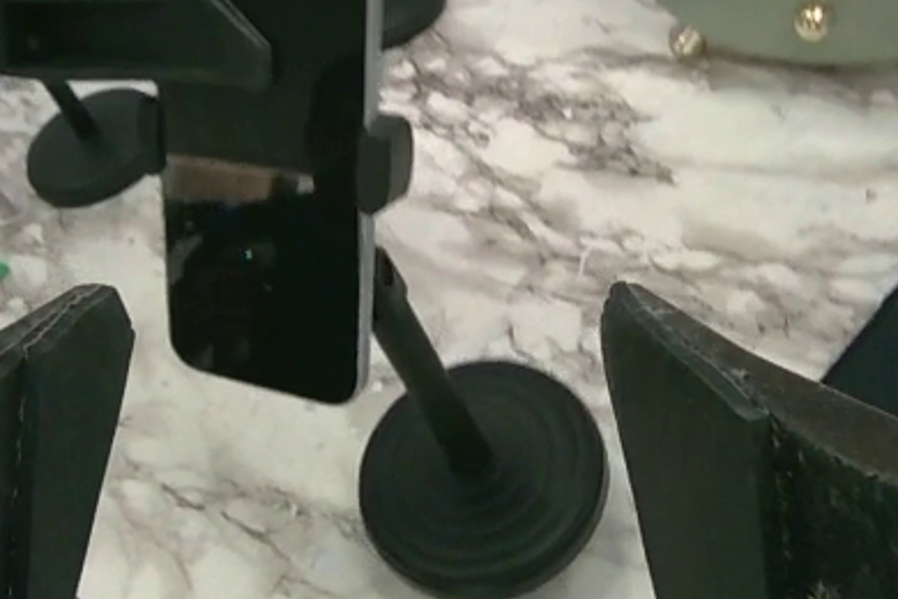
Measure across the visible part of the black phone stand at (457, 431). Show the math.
True span ≈ 10.2 cm
Opposite edges: (374, 545), (508, 363)
Span in pixels = √((508 − 374)² + (545 − 363)²) = 226 px
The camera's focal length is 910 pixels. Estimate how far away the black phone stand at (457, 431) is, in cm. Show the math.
Depth = focal length × true span ÷ span in pixels = 910 × 10.2 ÷ 226 = 41.1 cm
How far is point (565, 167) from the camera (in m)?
0.561
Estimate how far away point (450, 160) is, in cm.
58.9
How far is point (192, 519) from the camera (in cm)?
46.6
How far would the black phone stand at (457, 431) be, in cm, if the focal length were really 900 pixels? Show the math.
Depth = focal length × true span ÷ span in pixels = 900 × 10.2 ÷ 226 = 40.6 cm
